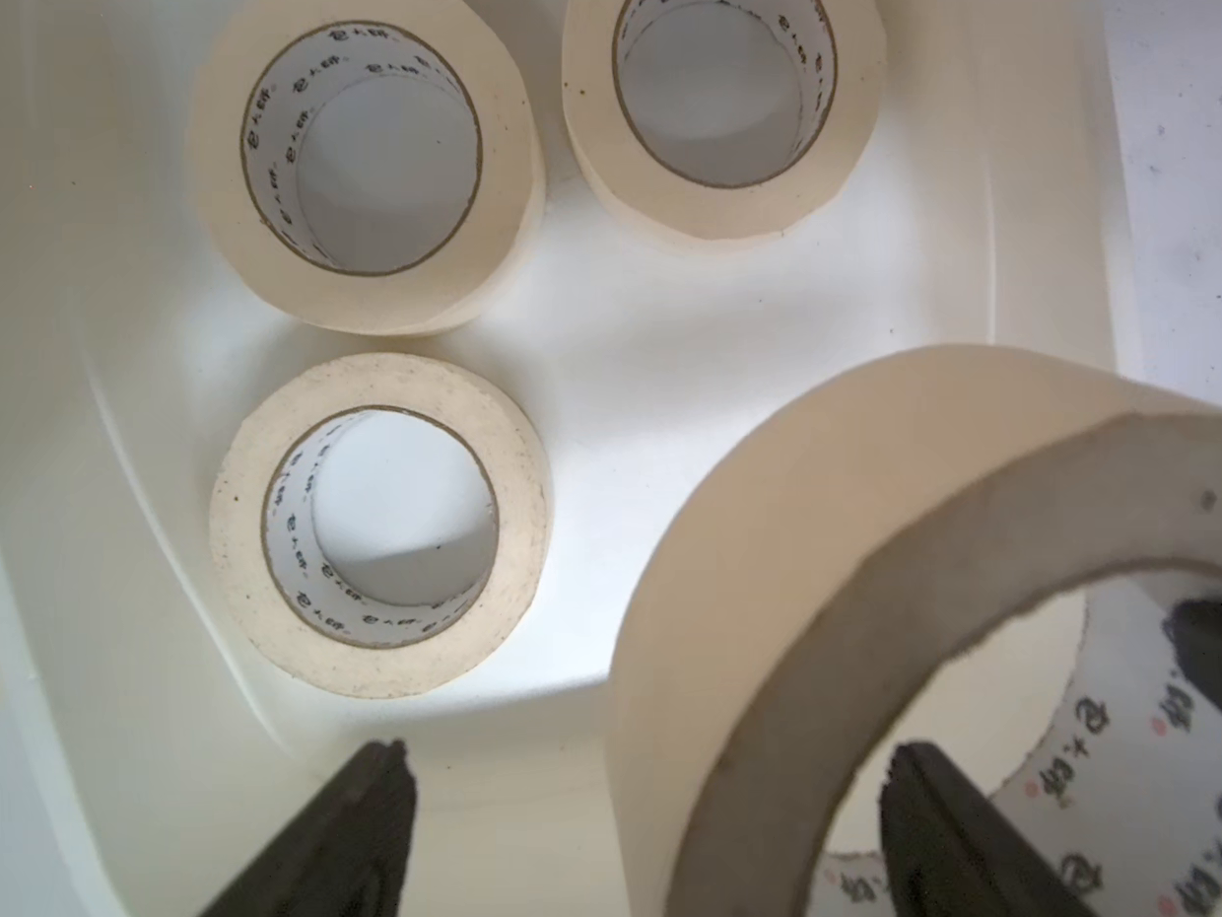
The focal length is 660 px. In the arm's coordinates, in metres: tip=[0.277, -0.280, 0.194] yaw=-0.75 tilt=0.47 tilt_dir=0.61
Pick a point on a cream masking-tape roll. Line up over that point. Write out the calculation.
Cream masking-tape roll: at (361, 135)
Spot straight below the gripper: (604, 528)
Gap right in the picture ≈ -0.095 m
Gap up in the picture ≈ 0.146 m
Picture right, in the arm's axes = (cos(yaw), sin(yaw)) = (cos(-0.75), sin(-0.75)) = (0.732, -0.682)
Picture up, in the arm's axes = (-sin(yaw), cos(yaw)) = (0.682, 0.732)
Move = gap right × picture right + gap up × picture up = -0.095 × (0.732, -0.682) + 0.146 × (0.682, 0.732) = (0.030, 0.172) m
Target = tip + move = (0.277, -0.280) + (0.030, 0.172) = (0.307, -0.108) m
Length of the move = √(0.030² + 0.172²) = 0.175 m
Lined up before the move (within 0.02 m)? 0.175 ≥ 0.02, so no
